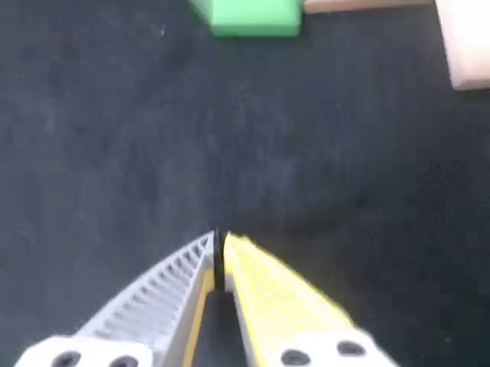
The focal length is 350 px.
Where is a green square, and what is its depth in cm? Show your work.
Pixel: (249, 16)
Opposite edges: (202, 18), (302, 18)
Apparent span = 302 - 202 = 100 px
True span: about 3.9 cm
Depth = focal length * true span / apparent span = 350 * 3.9 / 100 = 13.7 cm
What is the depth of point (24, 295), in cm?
13.1
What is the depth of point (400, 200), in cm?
12.5
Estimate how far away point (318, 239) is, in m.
0.126
